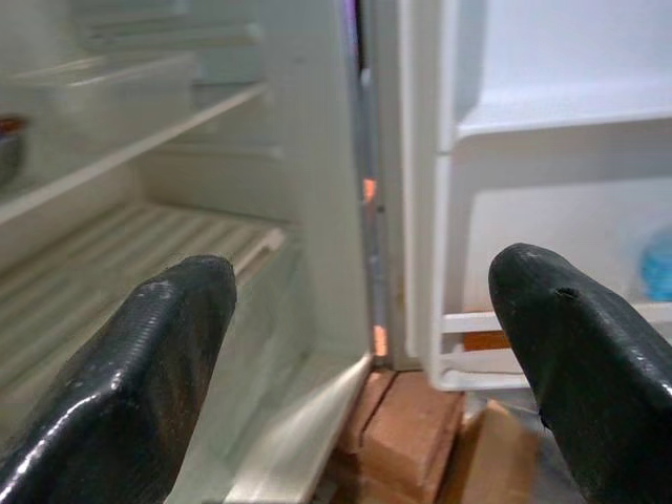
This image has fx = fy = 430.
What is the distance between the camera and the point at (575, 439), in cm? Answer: It's roughly 7.3 cm from the lens.
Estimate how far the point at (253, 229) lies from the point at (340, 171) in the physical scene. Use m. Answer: Estimated: 0.124 m.
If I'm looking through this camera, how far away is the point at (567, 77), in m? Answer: It's about 0.380 m away.
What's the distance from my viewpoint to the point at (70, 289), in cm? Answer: Somewhere near 43.6 cm.
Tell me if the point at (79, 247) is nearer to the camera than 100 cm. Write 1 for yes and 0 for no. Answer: 1
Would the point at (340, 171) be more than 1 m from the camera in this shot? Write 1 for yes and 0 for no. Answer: 0
